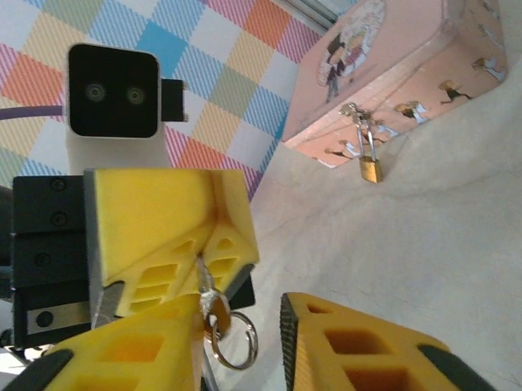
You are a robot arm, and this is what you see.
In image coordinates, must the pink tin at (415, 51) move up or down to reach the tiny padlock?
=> down
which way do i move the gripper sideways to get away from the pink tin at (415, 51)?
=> left
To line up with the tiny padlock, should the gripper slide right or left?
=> right
